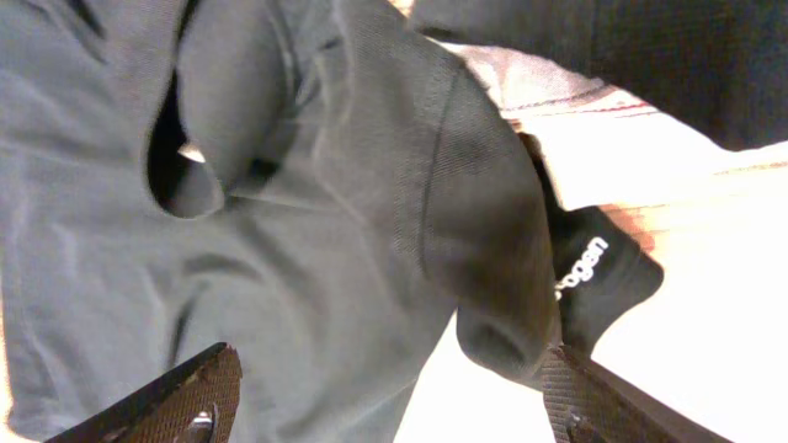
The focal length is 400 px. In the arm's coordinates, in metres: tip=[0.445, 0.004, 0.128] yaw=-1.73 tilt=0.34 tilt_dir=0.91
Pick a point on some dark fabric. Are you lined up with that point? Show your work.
Dark fabric: at (693, 53)
Where the gripper would land: (464, 223)
Error right in the picture ≈ 0.051 m
Error up in the picture ≈ 0.068 m
Picture right, in the arm's axes = (cos(yaw), sin(yaw)) = (cos(-1.73), sin(-1.73)) = (-0.159, -0.987)
Picture up, in the arm's axes = (-sin(yaw), cos(yaw)) = (0.987, -0.159)
Move = error right × picture right + error up × picture up = 0.051 × (-0.159, -0.987) + 0.068 × (0.987, -0.159) = (0.059, -0.061) m
Target = tip + move = (0.445, 0.004) + (0.059, -0.061) = (0.504, -0.057) m
Distance to move = √(0.059² + (-0.061)²) = 0.085 m
Lined up (within 0.02 m)? 0.085 ≥ 0.02, so no
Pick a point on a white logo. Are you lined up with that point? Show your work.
White logo: at (581, 275)
Where the gripper would land: (464, 223)
Error right in the picture ≈ 0.058 m
Error up in the picture ≈ -0.015 m
Picture right, in the arm's axes = (cos(yaw), sin(yaw)) = (cos(-1.73), sin(-1.73)) = (-0.159, -0.987)
Picture up, in the arm's axes = (-sin(yaw), cos(yaw)) = (0.987, -0.159)
Move = error right × picture right + error up × picture up = 0.058 × (-0.159, -0.987) + (-0.015) × (0.987, -0.159) = (-0.024, -0.055) m
Target = tip + move = (0.445, 0.004) + (-0.024, -0.055) = (0.421, -0.051) m
Distance to move = √((-0.024)² + (-0.055)²) = 0.060 m
Lined up (within 0.02 m)? 0.060 ≥ 0.02, so no
